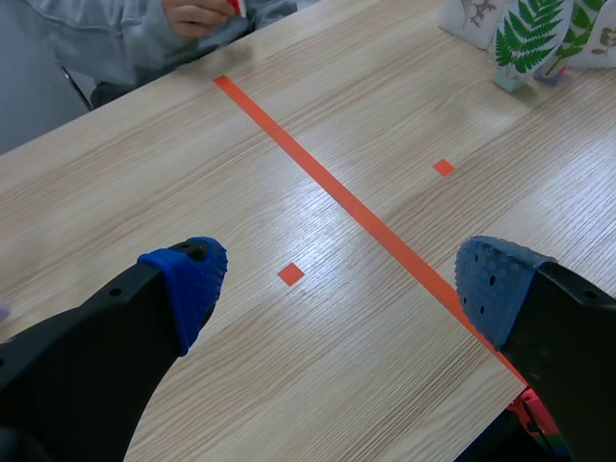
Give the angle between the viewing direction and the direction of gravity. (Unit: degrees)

33°

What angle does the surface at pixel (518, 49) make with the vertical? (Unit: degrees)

16°

